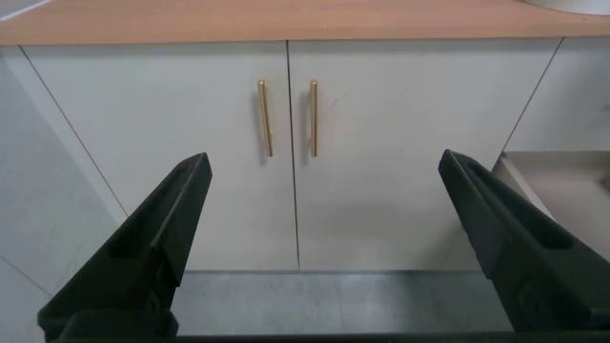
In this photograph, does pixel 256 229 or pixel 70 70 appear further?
pixel 256 229

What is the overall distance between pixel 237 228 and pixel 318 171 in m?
0.276

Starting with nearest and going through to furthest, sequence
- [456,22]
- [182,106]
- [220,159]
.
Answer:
[456,22] → [182,106] → [220,159]

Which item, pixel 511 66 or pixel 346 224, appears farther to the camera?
pixel 346 224

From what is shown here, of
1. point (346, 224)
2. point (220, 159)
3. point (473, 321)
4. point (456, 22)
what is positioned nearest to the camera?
point (456, 22)

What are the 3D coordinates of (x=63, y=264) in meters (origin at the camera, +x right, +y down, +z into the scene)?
(-0.482, 0.178, 0.617)

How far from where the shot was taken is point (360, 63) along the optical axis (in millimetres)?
487

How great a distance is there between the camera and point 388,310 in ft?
3.163

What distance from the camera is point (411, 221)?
771 mm

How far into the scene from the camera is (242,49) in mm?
471

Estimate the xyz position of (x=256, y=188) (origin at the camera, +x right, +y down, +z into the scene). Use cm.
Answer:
(-10.3, 2.8, 68.7)

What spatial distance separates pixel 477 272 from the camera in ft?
3.374

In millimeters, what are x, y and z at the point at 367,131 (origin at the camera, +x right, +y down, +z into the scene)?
(118, -83, 580)

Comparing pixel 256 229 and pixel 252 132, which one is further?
pixel 256 229

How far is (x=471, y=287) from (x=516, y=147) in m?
0.586

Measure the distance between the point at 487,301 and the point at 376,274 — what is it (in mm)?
349

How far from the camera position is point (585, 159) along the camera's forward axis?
2.526 feet

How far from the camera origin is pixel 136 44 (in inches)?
18.31

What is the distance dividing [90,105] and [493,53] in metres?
0.673

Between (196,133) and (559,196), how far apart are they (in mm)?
880

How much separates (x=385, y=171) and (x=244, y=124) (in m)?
0.305

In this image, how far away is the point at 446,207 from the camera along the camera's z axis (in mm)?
729

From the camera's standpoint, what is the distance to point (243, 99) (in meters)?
0.532
